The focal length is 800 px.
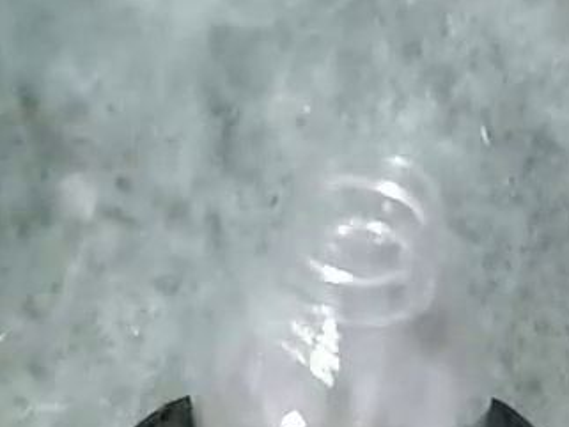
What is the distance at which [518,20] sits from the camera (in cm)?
13.6

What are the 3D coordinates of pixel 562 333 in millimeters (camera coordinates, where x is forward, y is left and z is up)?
(148, -54, -23)

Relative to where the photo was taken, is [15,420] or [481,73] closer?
[481,73]

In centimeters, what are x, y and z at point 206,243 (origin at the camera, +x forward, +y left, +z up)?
(15.0, 1.4, -0.6)

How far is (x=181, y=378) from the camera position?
0.157m

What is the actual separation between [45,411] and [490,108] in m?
0.104

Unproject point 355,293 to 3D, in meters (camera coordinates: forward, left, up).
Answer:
(0.138, -0.012, -0.014)

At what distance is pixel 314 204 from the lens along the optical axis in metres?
0.144

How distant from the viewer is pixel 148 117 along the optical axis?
5.74 inches

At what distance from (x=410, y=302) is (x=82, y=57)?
0.070m

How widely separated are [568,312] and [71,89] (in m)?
0.099

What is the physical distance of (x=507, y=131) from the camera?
0.461 feet

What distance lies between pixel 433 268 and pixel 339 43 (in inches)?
1.67

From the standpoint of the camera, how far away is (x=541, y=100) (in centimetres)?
13.9

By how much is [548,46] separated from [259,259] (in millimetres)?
63

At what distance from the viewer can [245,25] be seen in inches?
5.53

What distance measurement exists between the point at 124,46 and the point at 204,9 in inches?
0.60

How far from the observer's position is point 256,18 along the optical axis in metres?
0.140

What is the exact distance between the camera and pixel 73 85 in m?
0.146
